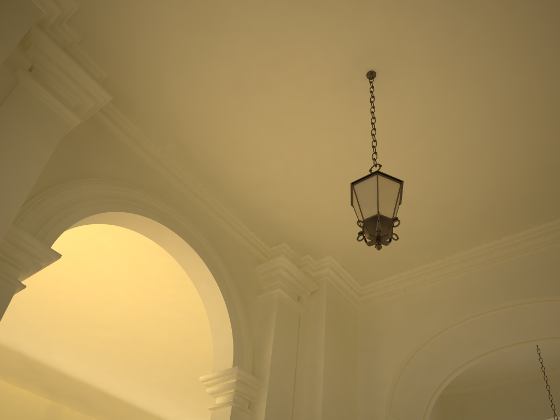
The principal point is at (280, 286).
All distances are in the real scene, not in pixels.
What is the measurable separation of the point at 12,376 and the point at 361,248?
10.9 meters

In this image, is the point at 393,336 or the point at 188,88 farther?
the point at 393,336

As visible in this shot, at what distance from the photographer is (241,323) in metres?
6.72

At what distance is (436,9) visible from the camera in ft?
15.4

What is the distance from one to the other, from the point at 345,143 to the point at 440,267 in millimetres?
2792

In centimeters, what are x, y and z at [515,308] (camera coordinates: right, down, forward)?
(338, 32, 688)

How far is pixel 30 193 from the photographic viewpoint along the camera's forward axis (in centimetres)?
475

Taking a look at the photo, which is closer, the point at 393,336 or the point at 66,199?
the point at 66,199

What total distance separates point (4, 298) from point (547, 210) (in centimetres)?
667

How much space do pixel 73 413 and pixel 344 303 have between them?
1089 cm

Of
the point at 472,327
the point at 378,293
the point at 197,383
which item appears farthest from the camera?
the point at 197,383

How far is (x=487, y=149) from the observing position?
5913mm

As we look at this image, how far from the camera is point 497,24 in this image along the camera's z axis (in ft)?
15.6

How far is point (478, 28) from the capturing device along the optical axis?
479 centimetres

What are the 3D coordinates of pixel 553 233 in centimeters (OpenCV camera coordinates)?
(388, -75, 678)

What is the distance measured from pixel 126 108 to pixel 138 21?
1131 millimetres

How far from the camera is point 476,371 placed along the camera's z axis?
10.5 m

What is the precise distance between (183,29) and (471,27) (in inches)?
116

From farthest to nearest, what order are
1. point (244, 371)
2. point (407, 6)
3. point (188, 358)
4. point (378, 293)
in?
point (188, 358) > point (378, 293) > point (244, 371) > point (407, 6)

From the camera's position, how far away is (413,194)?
21.7ft

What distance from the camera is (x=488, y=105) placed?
17.9 feet

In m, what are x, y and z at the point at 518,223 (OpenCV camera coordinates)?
(3.42, -0.90, 6.87)
